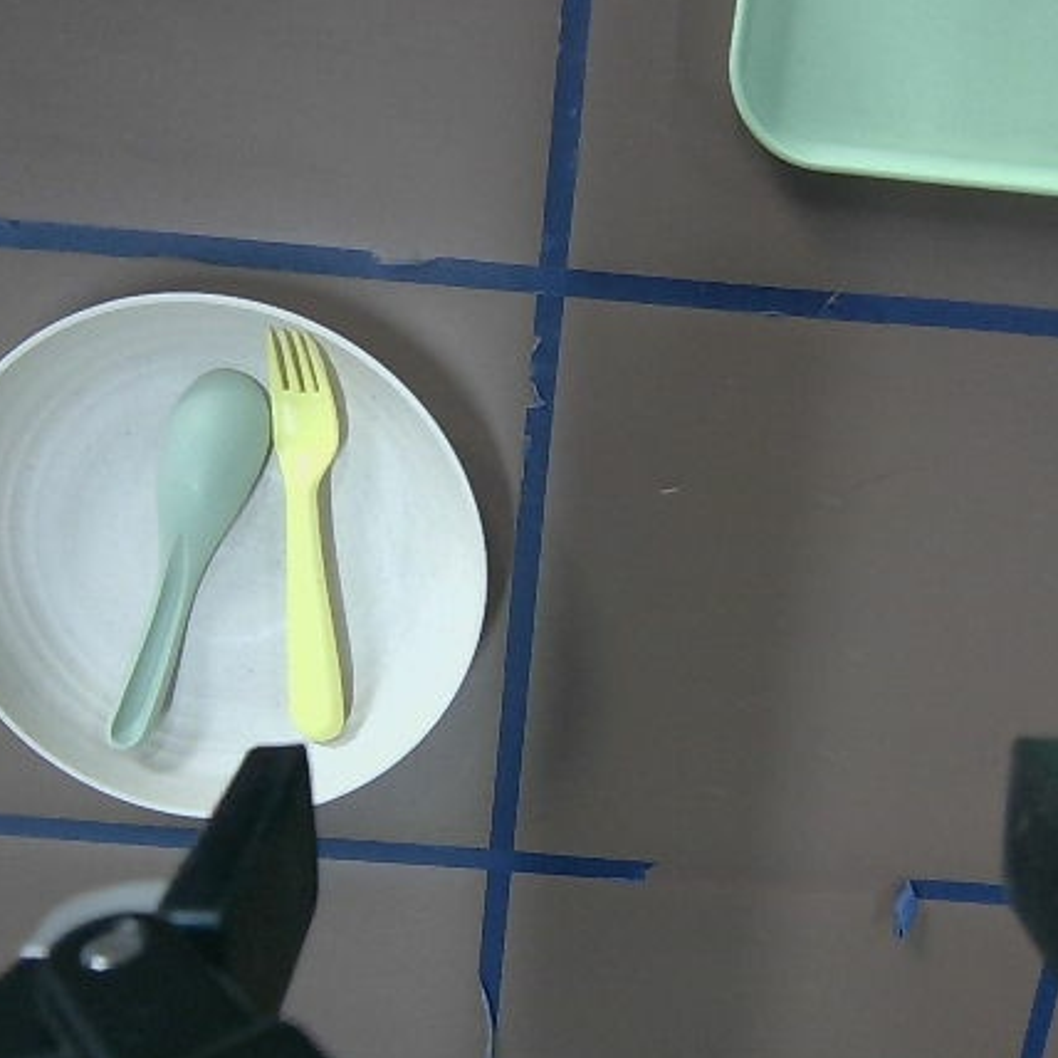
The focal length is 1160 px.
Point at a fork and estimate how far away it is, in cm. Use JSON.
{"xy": [297, 369], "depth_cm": 40.8}
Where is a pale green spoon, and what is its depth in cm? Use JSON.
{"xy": [216, 438], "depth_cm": 41.0}
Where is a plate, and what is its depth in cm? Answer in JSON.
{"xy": [45, 495], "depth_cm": 42.1}
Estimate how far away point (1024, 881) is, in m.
0.138
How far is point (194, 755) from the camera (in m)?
0.448
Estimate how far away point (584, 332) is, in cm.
41.4
